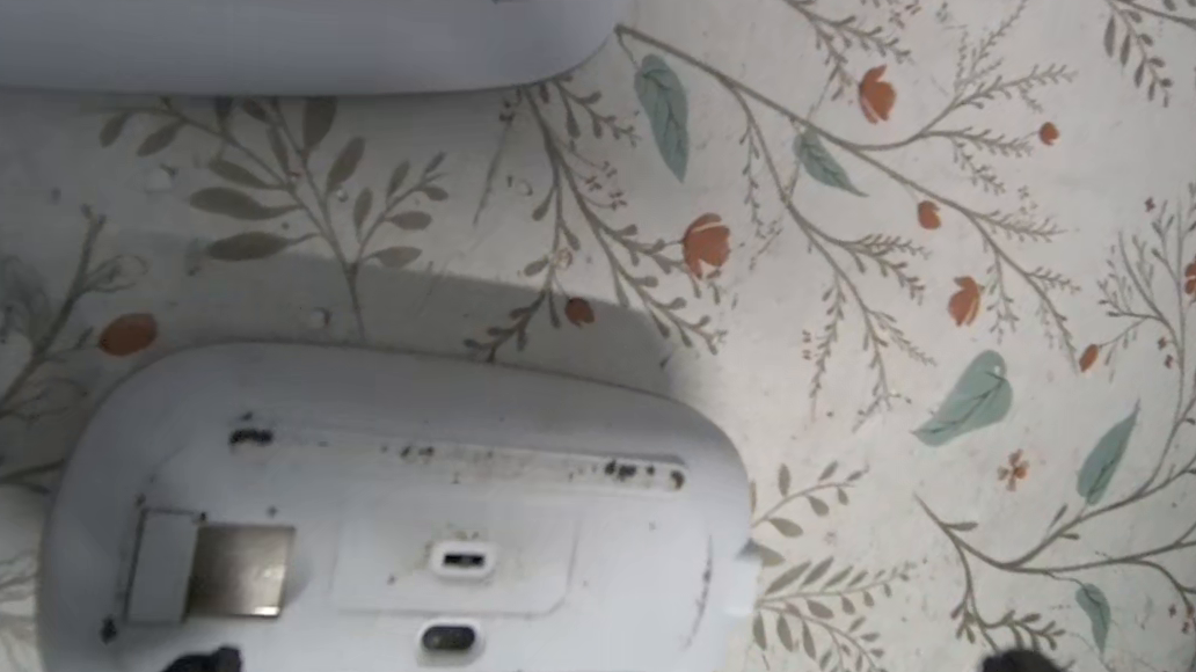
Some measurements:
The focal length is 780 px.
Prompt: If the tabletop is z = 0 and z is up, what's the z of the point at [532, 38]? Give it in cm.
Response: 2.4 cm

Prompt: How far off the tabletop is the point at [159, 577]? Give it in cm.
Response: 2.3 cm

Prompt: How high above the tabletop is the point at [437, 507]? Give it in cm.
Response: 2.4 cm

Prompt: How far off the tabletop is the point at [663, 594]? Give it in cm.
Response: 2.7 cm

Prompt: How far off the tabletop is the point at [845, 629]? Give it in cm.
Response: 0.0 cm

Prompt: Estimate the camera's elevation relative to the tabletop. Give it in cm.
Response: 13.7 cm

